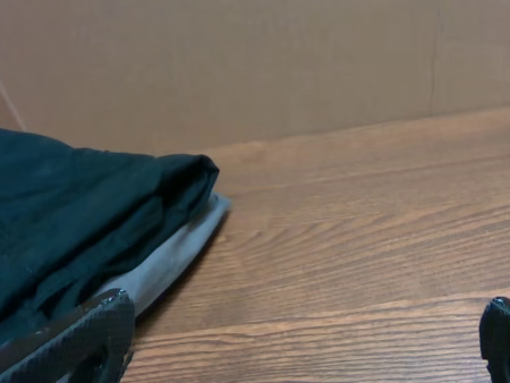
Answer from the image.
[request] Quick check: does the black garment at <64, 212> need to move right to match the stationary gripper's horizontal position? Reply YES or NO.
[reply] YES
[request] Going by the photo, to move the grey garment at <152, 277> to where the black garment at <64, 212> is, would you go right or left?
[reply] Left
[request] The grey garment at <152, 277> is the goal: which vertical direction on screen gets the black garment at <64, 212> there?
[reply] Down
